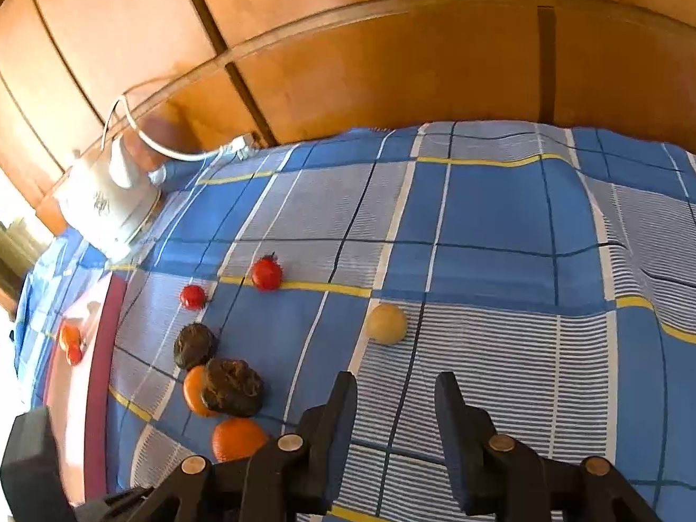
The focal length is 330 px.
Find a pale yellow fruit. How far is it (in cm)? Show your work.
Location: (385, 322)
Edges: (383, 344), (390, 304)
Span in pixels = √((390 − 383)² + (344 − 304)²) = 41 px
True span ≈ 2.7 cm
Distance = focal length × true span / span in pixels = 330 × 2.7 / 41 = 21.7 cm
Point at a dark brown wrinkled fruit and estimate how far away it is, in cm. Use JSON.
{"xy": [232, 388], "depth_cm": 19.1}
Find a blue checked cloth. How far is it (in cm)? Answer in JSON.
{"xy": [626, 298], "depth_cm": 17.2}
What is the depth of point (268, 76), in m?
0.33
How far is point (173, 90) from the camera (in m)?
0.35
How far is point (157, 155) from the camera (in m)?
0.47
